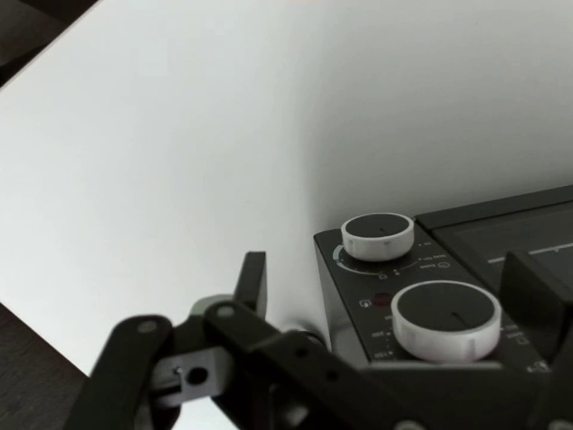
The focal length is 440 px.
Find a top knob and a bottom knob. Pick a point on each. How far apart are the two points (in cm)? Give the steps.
Top knob: pixel (379, 233), depth ≈ 24.5 cm
Bottom knob: pixel (447, 311), depth ≈ 17.2 cm
Offset across the image ≈ 3.1 cm
Depth offset = 24.5 − 17.2 = 7.3 cm
Straight-line distance = √(offset across the image² + depth offset²) = √(3.1² + 7.3²) = 7.9 cm
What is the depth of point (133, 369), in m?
0.092
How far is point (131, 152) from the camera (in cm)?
29.8
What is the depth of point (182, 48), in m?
0.285
